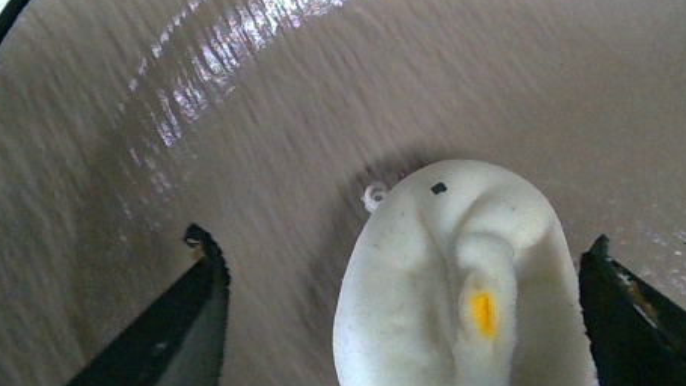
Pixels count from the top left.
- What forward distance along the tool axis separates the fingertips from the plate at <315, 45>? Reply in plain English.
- Measured along the approach axis, the fingertips are short of the plate at <315, 45> by 0.060 metres.
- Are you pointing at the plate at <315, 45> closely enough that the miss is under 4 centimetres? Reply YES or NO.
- YES.
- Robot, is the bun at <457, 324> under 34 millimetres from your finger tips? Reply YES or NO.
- YES.
